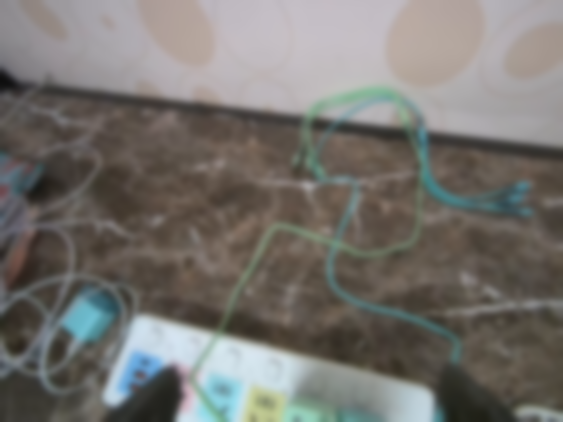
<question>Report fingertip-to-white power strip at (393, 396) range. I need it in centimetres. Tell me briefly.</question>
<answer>Close to 17.4 centimetres.</answer>
